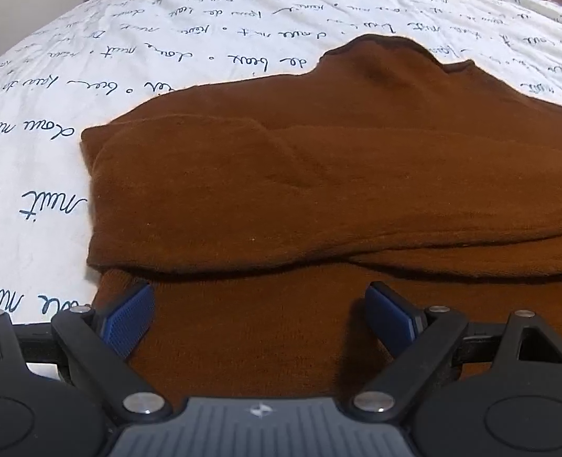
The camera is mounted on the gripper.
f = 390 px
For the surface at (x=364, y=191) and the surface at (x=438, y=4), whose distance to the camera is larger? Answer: surface at (x=438, y=4)
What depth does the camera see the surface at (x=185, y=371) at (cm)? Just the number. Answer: 13.8
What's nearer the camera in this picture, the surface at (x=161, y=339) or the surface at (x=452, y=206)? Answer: surface at (x=161, y=339)
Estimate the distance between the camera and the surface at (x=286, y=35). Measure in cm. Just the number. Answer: 37.5
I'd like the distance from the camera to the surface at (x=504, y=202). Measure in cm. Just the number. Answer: 19.8
